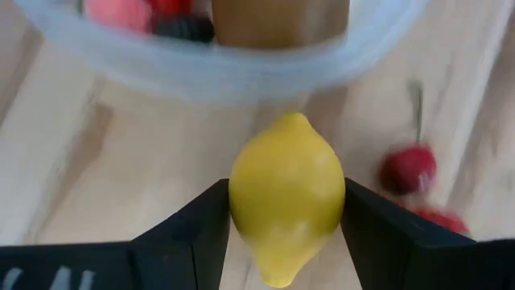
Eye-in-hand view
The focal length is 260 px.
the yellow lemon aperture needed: 0.04 m
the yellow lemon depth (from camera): 0.08 m
